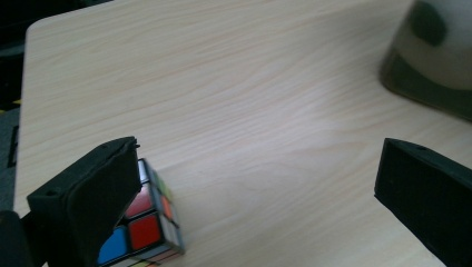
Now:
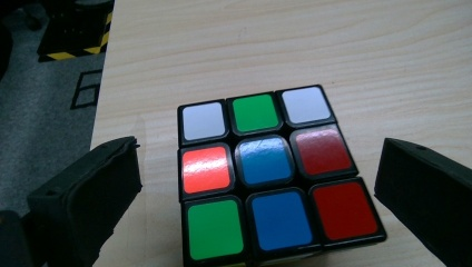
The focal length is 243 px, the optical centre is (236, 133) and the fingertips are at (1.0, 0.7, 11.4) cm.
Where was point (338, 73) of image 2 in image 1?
[197, 124]
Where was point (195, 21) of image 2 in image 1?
[93, 97]
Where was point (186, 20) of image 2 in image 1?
[86, 97]
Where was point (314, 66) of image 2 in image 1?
[181, 121]
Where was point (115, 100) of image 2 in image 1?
[30, 177]
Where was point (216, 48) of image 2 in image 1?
[110, 118]
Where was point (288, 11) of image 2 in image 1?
[164, 77]
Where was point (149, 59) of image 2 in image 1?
[58, 136]
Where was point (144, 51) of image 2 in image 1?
[53, 129]
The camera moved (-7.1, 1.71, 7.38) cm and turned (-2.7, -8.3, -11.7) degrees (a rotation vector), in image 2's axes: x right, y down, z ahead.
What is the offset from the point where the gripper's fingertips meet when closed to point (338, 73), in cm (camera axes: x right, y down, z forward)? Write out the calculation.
Match in image 1: (197, 124)
Lens distortion: small
With the camera's turn undone = (197, 124) rotated by (2.7, 8.3, 11.7) degrees = (236, 109)
Disparity in x = 236 − 338 = -102 px
Pixels from centre = 236 − 236 = 0 px
Depth = (focal length × move right − pixels from centre × move ahead) ÷ disparity = (243 × (-7.1) − 0 × 7.38) ÷ (-102) = (-1725.3 − 0) ÷ (-102) = -1725.3 ÷ (-102) = 16.9 cm
Right of the camera ≈ 7.3 cm
Down from the camera ≈ -4.2 cm
Offset = (right, down, depth) − fingertips = (7.3, -4.2, 16.9) − (1.0, 0.7, 11.4) = (6.3, -4.9, 5.5) cm
Would closing now pinch that exact spot? no
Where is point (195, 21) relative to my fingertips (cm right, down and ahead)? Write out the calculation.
Match in image 1: (93, 97)
Lens distortion: small
With the camera's turn undone = (93, 97) rotated by (2.7, 8.3, 11.7) degrees = (146, 65)
Disparity in x = 146 − 195 = -49 px
Pixels from centre = 146 − 236 = -90 px
Depth = (focal length × move right − pixels from centre × move ahead) ÷ disparity = (243 × (-7.1) − (-90) × 7.38) ÷ (-49) = (-1725.3 − (-664.2)) ÷ (-49) = -1061.1 ÷ (-49) = 21.7 cm
Right of the camera = (x − centre x) × depth ÷ focal length = (195 − 236) × 21.7 ÷ 243 = -3.7 cm
Down from the camera = (y − centre y) × depth ÷ focal length = (21 − 133) × 21.7 ÷ 243 = -10.0 cm
Offset = (right, down, depth) − fingertips = (-3.7, -10.0, 21.7) − (1.0, 0.7, 11.4) = (-4.7, -10.7, 10.3) cm
Would closing now pinch that exact spot? no
